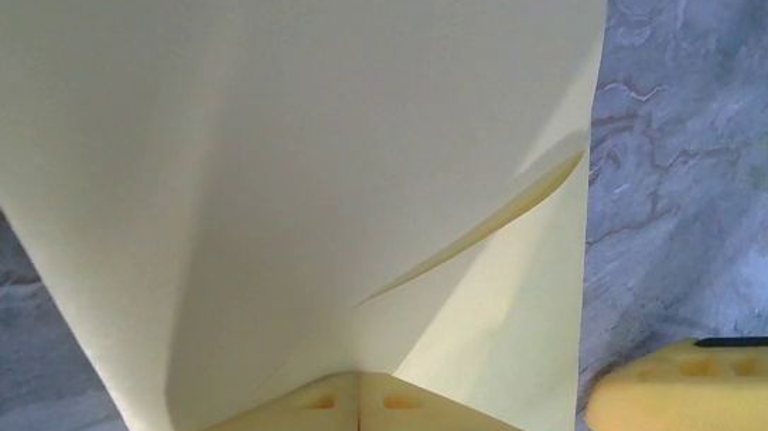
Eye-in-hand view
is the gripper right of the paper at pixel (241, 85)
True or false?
True.

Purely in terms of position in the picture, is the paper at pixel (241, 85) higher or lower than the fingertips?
Higher.

